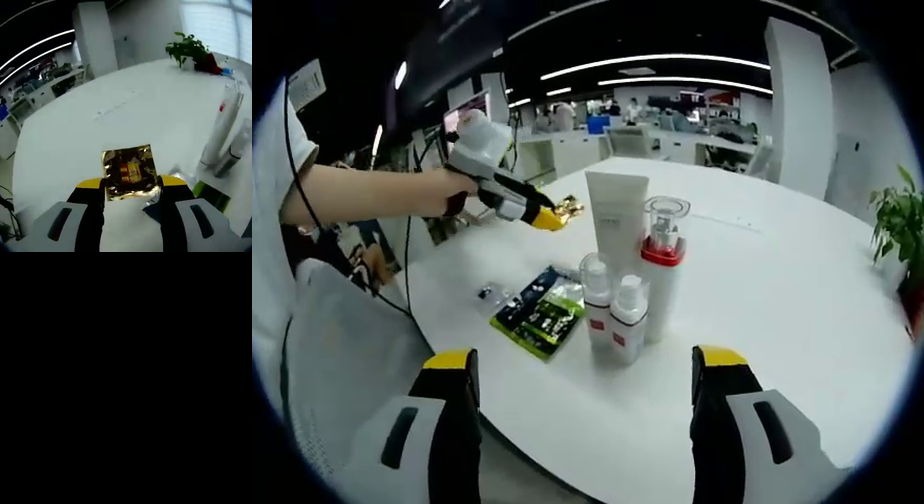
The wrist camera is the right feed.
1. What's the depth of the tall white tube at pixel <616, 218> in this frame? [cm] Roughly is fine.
Approximately 20 centimetres.
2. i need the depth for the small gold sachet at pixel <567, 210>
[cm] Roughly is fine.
The depth is 34 centimetres.
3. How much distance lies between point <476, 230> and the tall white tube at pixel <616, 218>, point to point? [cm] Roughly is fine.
About 51 centimetres, straight-line.
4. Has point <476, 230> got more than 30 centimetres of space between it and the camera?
yes
